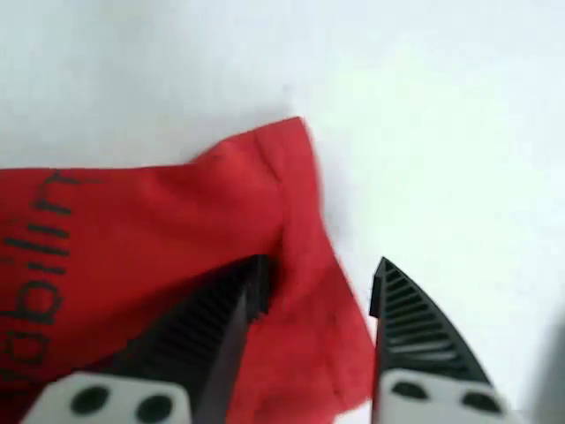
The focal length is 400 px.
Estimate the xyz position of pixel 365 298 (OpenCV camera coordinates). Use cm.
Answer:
(2.6, 3.1, 14.2)

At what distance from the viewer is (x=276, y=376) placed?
139mm

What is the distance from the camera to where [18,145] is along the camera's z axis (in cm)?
13.9

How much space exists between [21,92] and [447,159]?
6.02 inches

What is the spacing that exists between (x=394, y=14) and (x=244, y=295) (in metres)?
0.112

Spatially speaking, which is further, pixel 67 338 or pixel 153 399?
pixel 67 338

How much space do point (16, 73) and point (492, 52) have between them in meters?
0.170

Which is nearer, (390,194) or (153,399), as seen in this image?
(153,399)

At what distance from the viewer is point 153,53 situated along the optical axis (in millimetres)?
141

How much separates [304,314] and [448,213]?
2.54 inches

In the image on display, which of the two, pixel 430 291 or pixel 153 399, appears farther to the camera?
pixel 430 291

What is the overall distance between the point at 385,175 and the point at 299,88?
0.044m

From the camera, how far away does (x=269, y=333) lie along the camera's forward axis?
137mm

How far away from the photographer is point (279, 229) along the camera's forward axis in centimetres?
13.6

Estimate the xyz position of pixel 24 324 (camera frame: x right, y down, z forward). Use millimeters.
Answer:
(-87, 37, 130)

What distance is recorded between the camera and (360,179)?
0.476 feet

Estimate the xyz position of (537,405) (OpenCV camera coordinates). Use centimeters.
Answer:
(9.1, 7.2, 14.8)

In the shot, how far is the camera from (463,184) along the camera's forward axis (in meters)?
0.146

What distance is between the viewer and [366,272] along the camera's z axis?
145mm

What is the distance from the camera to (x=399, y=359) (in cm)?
8.5
